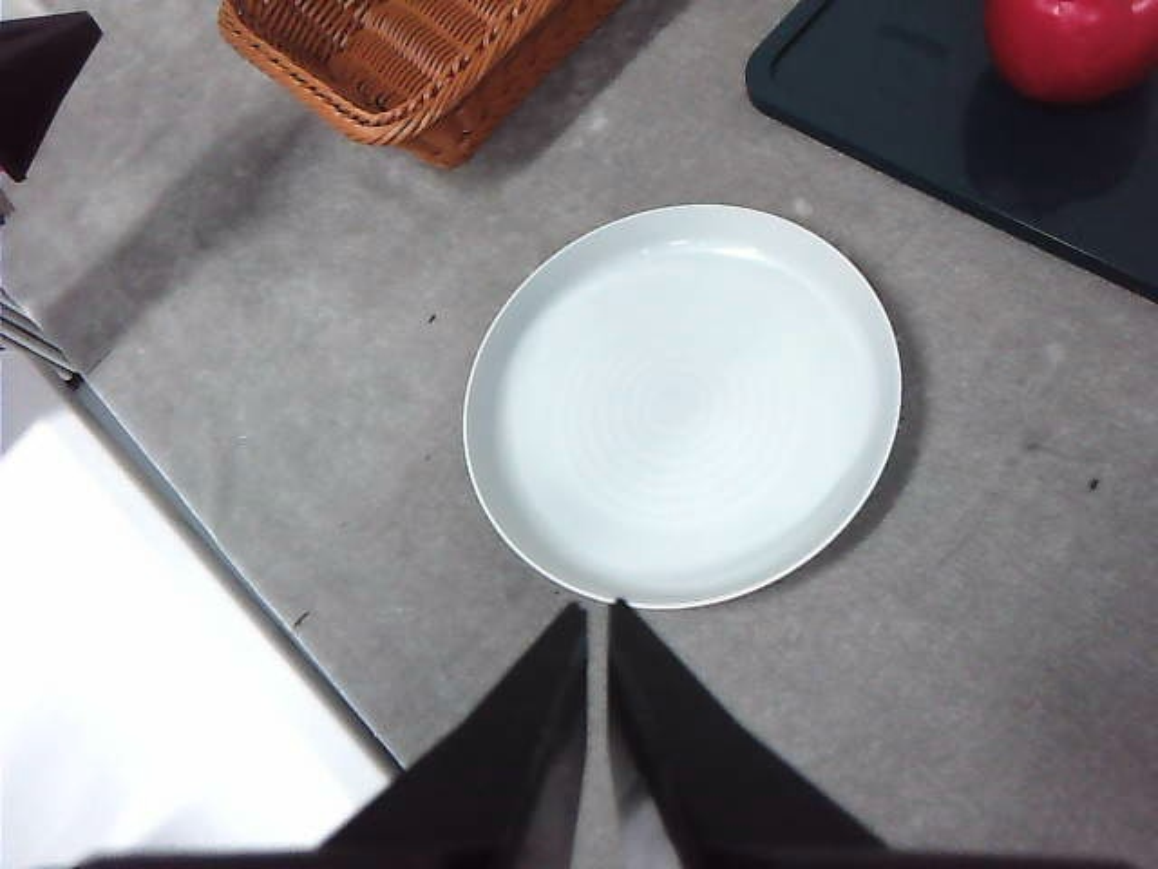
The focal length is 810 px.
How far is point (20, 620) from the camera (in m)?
0.415
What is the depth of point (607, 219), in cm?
40.9
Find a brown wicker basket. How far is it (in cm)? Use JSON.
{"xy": [384, 76], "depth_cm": 48.6}
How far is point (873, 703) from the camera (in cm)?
29.3
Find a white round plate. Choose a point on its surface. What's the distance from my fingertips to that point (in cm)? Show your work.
Where the fingertips would meet: at (599, 628), depth ≈ 12.3 cm
White round plate: at (681, 415), depth ≈ 35.3 cm
Ahead = object depth − fingertip depth = 35.3 − 12.3 = 23.0 cm
Right of the fingertips ≈ 3.7 cm
Down from the fingertips ≈ -3.7 cm
Distance = √(ahead² + right² + down²) = √(23.0² + 3.7² + (-3.7)²) = 23.6 cm
